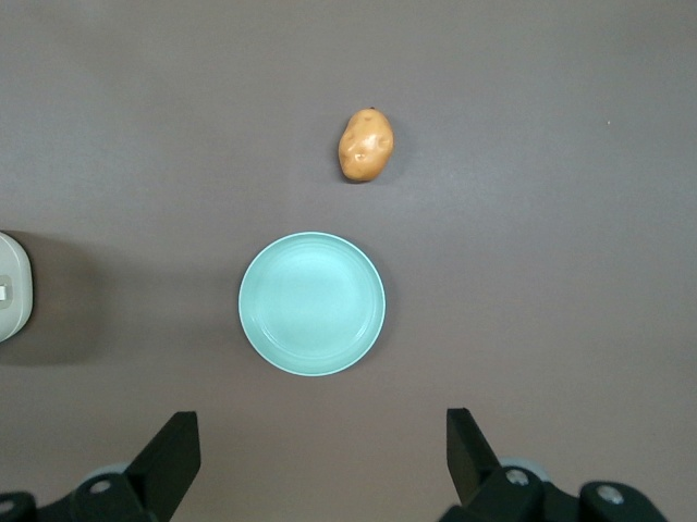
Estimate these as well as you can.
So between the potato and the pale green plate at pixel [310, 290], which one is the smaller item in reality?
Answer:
the potato
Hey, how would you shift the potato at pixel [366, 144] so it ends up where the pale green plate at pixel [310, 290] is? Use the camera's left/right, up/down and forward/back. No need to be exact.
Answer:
left 3 in, then down 7 in, then forward 2 in
